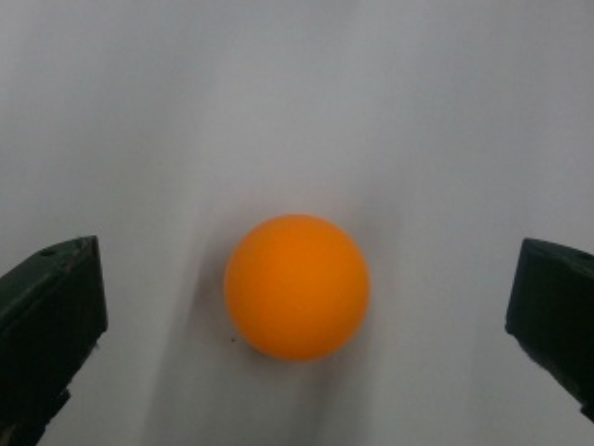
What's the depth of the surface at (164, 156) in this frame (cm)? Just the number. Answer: 14.3
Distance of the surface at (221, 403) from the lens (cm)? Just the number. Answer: 13.0
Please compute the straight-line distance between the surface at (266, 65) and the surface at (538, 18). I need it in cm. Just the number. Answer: 11.4
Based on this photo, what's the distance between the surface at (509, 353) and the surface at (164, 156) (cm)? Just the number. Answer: 13.8
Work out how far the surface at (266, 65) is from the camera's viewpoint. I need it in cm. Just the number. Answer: 15.5
